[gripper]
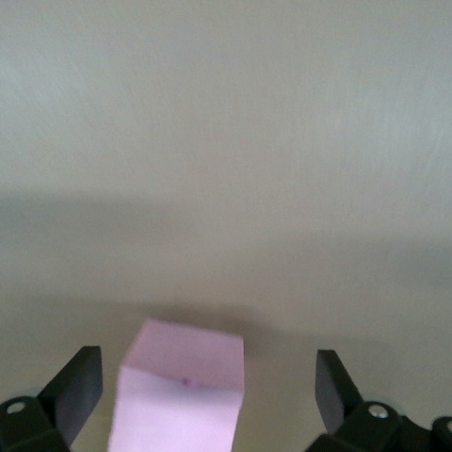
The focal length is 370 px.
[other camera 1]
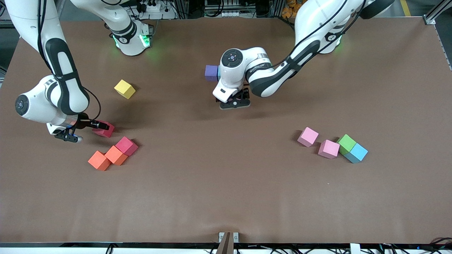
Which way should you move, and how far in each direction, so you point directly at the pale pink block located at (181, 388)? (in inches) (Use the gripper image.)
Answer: left 0.6 inches; down 0.5 inches
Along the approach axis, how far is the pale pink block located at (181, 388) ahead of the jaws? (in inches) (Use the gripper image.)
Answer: 0.3 inches
